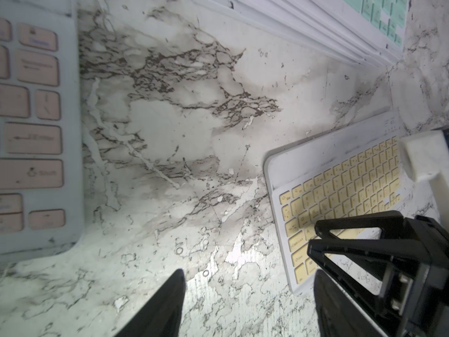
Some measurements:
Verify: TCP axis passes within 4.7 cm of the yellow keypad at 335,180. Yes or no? No.
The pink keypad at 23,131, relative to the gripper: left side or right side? It's left for the pink keypad at 23,131.
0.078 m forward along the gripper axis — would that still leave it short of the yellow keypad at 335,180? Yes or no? Yes.
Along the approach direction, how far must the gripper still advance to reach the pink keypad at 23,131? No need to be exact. Around 0.03 m forward.
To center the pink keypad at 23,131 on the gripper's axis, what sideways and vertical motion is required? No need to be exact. Move 0.11 m left and 0.06 m up.
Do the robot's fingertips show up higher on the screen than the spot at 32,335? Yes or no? Yes.
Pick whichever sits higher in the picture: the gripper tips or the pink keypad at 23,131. In the picture, the pink keypad at 23,131 appears higher than the gripper tips.
